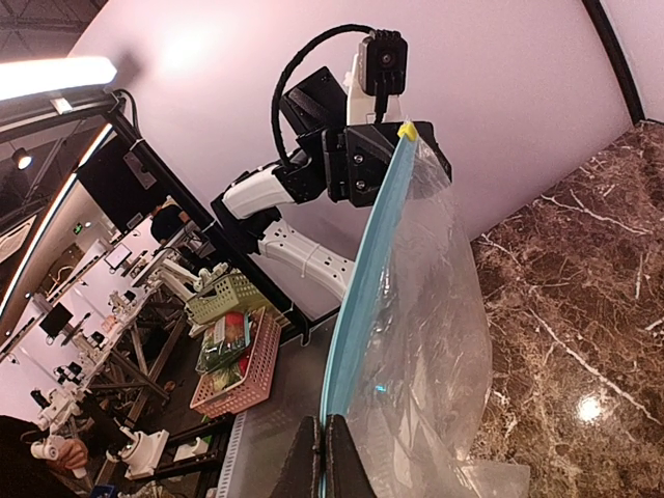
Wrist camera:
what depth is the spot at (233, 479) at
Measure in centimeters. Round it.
60 centimeters
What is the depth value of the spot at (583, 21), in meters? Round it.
0.53 meters
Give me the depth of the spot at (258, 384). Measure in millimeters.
756 millimeters
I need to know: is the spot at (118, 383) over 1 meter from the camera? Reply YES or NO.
YES
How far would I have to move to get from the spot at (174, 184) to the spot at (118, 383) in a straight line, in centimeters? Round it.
321 centimeters
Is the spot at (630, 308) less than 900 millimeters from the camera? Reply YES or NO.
YES
